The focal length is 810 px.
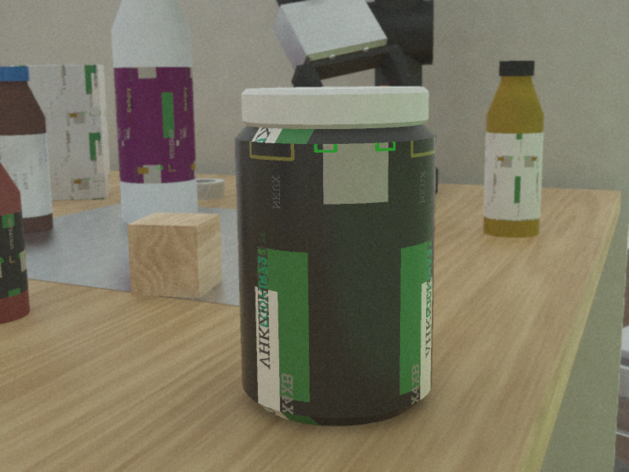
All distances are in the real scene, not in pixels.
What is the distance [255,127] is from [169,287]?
22.6cm

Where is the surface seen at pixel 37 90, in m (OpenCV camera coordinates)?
(-0.318, -0.167, 0.932)

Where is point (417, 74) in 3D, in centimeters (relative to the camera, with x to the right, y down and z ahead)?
(11.8, -18.5, 93.0)

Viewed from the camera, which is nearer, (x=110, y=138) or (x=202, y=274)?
(x=202, y=274)

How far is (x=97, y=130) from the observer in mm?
950

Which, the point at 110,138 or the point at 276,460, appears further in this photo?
the point at 110,138

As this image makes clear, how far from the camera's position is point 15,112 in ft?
2.396

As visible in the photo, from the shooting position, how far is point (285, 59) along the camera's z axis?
1.164 metres

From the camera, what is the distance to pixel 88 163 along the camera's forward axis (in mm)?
955

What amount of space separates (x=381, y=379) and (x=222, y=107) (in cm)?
94.3

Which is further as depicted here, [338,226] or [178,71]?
[178,71]

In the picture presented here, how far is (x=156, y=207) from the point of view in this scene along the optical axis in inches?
30.95

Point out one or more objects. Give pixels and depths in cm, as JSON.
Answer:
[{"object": "cube", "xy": [174, 254], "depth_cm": 51.9}, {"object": "box", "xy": [74, 129], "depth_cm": 94.6}]

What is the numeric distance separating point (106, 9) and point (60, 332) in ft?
3.033

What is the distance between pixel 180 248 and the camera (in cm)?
51.8

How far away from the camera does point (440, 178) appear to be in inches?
43.59

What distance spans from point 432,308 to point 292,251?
0.071 metres

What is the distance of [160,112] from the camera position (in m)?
0.770
